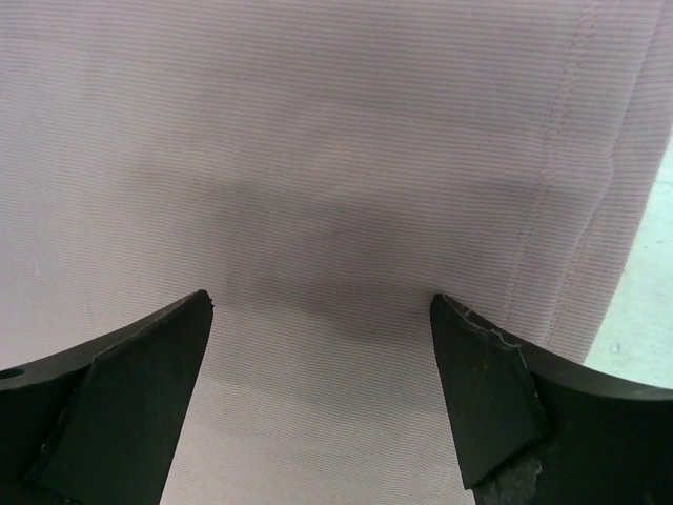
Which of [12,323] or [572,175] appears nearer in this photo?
[572,175]

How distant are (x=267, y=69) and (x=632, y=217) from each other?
126 mm

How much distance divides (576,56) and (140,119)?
0.476 feet

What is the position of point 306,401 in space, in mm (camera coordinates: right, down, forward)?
(-13, 63, 182)

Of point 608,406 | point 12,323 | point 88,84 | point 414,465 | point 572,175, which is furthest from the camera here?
point 12,323

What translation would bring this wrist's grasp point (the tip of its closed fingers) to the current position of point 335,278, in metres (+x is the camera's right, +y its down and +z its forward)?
(0.006, -0.009, 0.008)

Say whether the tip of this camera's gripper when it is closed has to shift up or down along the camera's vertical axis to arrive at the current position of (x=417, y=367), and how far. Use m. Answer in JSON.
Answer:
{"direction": "down", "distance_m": 0.027}

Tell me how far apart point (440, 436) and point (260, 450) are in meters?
0.087

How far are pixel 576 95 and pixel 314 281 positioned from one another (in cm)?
10.5

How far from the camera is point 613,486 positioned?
2.24 inches

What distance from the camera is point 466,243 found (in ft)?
0.465

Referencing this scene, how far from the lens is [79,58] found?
0.147 meters

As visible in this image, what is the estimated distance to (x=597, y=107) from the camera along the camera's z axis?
11.9cm

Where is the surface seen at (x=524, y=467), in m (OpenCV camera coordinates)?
(0.036, 0.040, 0.077)

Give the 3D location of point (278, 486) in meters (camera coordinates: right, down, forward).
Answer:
(-0.030, 0.114, 0.205)

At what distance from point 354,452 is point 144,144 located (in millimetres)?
158

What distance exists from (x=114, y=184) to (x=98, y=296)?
0.182 ft

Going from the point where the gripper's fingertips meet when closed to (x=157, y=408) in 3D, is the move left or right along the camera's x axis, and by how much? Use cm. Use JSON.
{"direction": "left", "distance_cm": 4.1}

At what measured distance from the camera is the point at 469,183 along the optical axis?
0.441 feet

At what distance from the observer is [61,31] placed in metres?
0.145

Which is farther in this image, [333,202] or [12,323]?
[12,323]

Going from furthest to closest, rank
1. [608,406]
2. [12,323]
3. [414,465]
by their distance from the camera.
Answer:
[12,323]
[414,465]
[608,406]

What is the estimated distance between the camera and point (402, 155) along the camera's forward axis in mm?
136

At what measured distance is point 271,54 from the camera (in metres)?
0.133

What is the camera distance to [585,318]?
142 mm

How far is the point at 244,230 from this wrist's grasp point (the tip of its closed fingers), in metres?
0.041

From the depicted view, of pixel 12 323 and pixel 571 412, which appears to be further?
pixel 12 323
